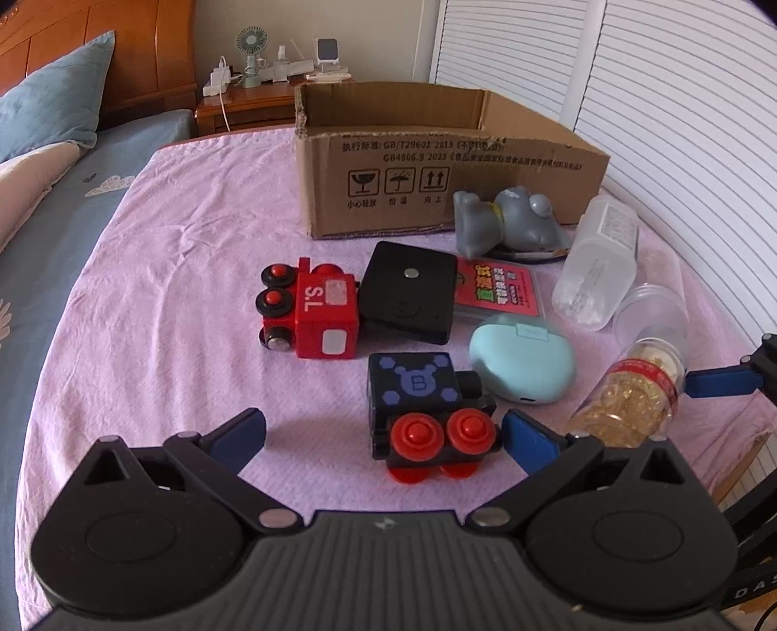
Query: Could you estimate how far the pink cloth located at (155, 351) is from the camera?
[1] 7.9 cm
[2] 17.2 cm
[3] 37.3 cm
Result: 2
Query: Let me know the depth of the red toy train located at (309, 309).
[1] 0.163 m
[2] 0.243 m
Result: 1
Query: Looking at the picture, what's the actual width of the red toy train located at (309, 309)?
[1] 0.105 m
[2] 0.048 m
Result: 2
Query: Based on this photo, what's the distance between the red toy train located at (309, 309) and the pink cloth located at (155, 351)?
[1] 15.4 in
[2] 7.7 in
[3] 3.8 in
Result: 3
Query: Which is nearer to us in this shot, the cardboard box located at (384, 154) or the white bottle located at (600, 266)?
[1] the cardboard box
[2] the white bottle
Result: 2
